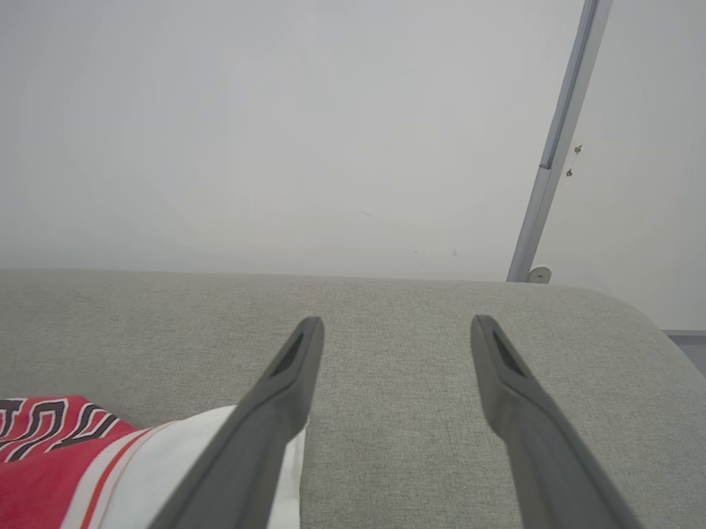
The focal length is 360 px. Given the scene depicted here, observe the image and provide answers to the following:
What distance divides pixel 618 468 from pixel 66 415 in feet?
1.267

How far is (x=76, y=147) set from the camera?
0.523 m

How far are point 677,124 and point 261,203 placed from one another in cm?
67.9

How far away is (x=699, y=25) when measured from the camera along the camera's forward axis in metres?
0.459

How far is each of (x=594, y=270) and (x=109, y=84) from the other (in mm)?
858

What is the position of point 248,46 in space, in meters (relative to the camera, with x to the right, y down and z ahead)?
(-0.124, -0.262, 0.450)

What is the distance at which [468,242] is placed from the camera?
0.596 meters

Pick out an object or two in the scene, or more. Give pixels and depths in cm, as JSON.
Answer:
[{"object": "pale wall", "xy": [213, 131], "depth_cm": 50.7}, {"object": "slanted grey metal strip", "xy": [558, 148], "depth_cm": 56.8}]

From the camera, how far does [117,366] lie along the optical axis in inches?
12.90

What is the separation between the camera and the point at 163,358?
1.095 feet

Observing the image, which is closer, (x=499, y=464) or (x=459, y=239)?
(x=499, y=464)

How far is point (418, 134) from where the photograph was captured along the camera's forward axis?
0.502m

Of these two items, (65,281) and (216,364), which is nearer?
(216,364)

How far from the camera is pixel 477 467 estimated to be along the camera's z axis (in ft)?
0.828

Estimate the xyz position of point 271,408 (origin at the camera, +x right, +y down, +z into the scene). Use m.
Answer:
(-0.017, 0.030, 0.078)

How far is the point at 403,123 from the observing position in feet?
1.627

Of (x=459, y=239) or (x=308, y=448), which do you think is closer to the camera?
(x=308, y=448)

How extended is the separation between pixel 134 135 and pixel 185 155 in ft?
0.216
